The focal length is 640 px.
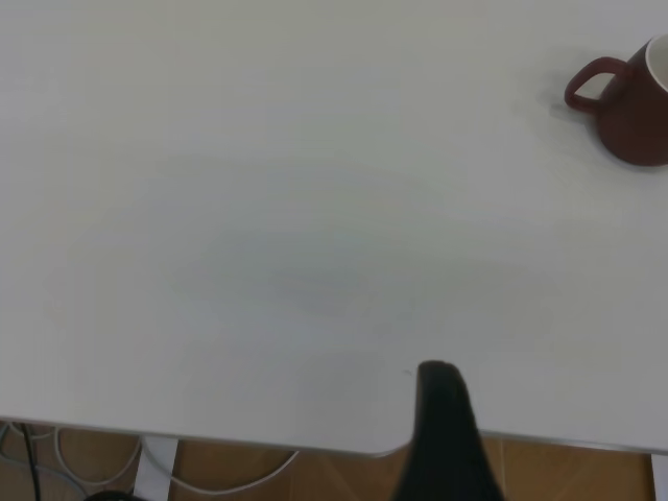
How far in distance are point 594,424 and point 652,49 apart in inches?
9.89

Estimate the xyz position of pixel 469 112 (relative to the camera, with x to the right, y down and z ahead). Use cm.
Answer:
(10.0, -11.4, 49.9)

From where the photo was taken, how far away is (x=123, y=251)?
1.432ft

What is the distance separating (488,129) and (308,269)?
0.18 meters

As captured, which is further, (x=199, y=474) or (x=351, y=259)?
(x=199, y=474)

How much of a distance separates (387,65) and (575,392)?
284 mm

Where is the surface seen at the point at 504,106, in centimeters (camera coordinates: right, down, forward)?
(12.8, -11.9, 50.3)

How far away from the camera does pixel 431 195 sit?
1.545ft

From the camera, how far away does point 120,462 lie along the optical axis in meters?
1.05

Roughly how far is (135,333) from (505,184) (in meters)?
0.28

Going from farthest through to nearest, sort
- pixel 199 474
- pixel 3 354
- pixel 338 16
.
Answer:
pixel 199 474
pixel 338 16
pixel 3 354

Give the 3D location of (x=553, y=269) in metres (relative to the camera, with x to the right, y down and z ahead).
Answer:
(0.152, 0.008, 0.457)

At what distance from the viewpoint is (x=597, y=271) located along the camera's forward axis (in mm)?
460

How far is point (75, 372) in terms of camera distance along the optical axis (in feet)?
1.32

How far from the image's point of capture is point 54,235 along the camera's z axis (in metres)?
0.43

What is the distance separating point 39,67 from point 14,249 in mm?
149

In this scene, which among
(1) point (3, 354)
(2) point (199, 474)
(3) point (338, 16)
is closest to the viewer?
(1) point (3, 354)

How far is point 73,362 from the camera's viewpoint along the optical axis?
404 millimetres

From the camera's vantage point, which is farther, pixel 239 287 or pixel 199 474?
pixel 199 474

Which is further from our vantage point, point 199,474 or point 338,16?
point 199,474

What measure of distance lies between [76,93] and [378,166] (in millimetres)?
230

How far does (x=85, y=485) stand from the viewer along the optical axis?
1.04 m

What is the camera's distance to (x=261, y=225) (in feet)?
1.49
